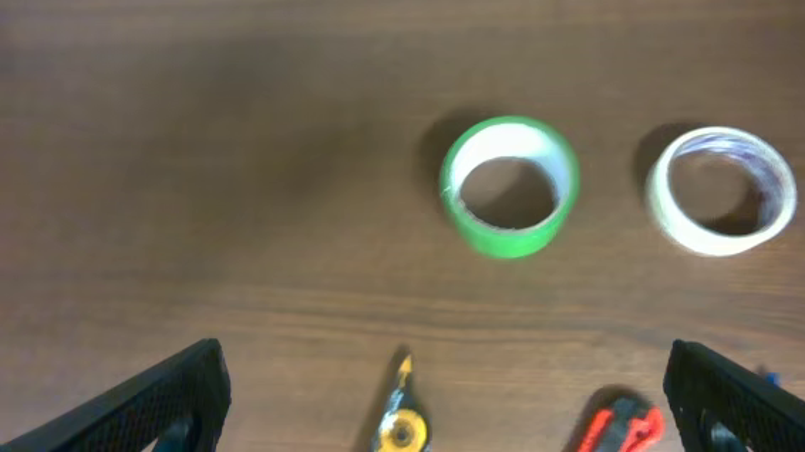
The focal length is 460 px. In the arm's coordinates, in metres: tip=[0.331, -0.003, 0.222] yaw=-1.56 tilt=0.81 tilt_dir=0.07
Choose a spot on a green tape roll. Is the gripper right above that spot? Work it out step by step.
Green tape roll: pixel (509, 137)
Where the gripper would land: (474, 375)
Gap right in the image: about 0.029 m
Gap up in the image: about 0.163 m
Image right, in the arm's axes = (cos(yaw), sin(yaw)) = (cos(-1.56), sin(-1.56)) = (0.011, -1.000)
Image up, in the arm's axes = (-sin(yaw), cos(yaw)) = (1.000, 0.011)
Move = gap right * image right + gap up * image up = 0.029 * (0.011, -1.000) + 0.163 * (1.000, 0.011) = (0.163, -0.027) m
Target = tip + move = (0.331, -0.003) + (0.163, -0.027) = (0.494, -0.030) m
Length of the move = sqrt(0.163^2 + (-0.027)^2) = 0.165 m
Lined up (within 0.02 m)? 0.165 >= 0.02, so no
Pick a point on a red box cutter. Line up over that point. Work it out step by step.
Red box cutter: pixel (627, 424)
Where the gripper would land: (474, 375)
Gap right in the image: about 0.096 m
Gap up in the image: about -0.029 m
Image right, in the arm's axes = (cos(yaw), sin(yaw)) = (cos(-1.56), sin(-1.56)) = (0.011, -1.000)
Image up, in the arm's axes = (-sin(yaw), cos(yaw)) = (1.000, 0.011)
Move = gap right * image right + gap up * image up = 0.096 * (0.011, -1.000) + (-0.029) * (1.000, 0.011) = (-0.028, -0.096) m
Target = tip + move = (0.331, -0.003) + (-0.028, -0.096) = (0.303, -0.099) m
Length of the move = sqrt((-0.028)^2 + (-0.096)^2) = 0.100 m
Lined up already (within 0.02 m)? 0.100 >= 0.02, so no
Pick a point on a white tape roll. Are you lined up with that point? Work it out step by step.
White tape roll: pixel (726, 141)
Where the gripper would land: (474, 375)
Gap right in the image: about 0.190 m
Gap up in the image: about 0.162 m
Image right, in the arm's axes = (cos(yaw), sin(yaw)) = (cos(-1.56), sin(-1.56)) = (0.011, -1.000)
Image up, in the arm's axes = (-sin(yaw), cos(yaw)) = (1.000, 0.011)
Move = gap right * image right + gap up * image up = 0.190 * (0.011, -1.000) + 0.162 * (1.000, 0.011) = (0.164, -0.188) m
Target = tip + move = (0.331, -0.003) + (0.164, -0.188) = (0.495, -0.191) m
Length of the move = sqrt(0.164^2 + (-0.188)^2) = 0.249 m
Lined up (within 0.02 m)? 0.249 >= 0.02, so no
